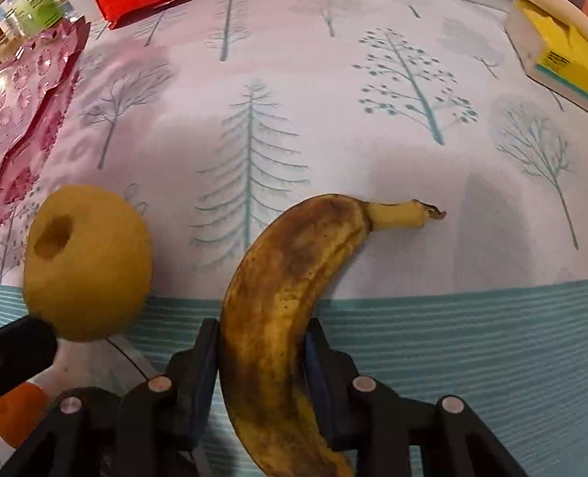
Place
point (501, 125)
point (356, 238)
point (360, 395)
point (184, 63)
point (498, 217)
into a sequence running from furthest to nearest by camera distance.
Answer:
1. point (184, 63)
2. point (501, 125)
3. point (498, 217)
4. point (356, 238)
5. point (360, 395)

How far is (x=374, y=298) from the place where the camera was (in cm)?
13.5

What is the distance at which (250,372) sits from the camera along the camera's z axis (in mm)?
97

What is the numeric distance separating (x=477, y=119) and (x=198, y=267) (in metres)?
0.20

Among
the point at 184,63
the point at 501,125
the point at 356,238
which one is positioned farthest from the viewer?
the point at 184,63

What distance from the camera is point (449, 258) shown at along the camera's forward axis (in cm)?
13.8

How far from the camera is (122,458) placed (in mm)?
45

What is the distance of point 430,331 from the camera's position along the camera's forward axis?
0.13 meters

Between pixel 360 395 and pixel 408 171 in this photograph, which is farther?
pixel 408 171

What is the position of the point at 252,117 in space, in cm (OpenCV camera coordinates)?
(-2.5, -7.6, 17.8)

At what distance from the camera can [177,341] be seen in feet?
0.44

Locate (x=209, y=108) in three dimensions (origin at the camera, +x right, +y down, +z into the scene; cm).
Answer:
(-5.5, -8.8, 18.5)

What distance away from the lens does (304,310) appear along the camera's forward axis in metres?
0.11

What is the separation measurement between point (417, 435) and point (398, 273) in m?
0.08

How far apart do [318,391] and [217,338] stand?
0.141 ft

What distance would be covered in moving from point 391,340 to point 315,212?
68 mm

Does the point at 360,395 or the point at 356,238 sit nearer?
the point at 360,395

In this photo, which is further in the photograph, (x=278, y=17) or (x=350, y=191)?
(x=278, y=17)

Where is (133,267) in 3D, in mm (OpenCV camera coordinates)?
(-62, 11, 106)

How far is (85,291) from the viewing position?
0.09m

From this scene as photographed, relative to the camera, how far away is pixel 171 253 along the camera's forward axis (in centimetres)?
15.0

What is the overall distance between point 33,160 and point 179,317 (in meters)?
0.14

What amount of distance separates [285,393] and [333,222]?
0.07 meters
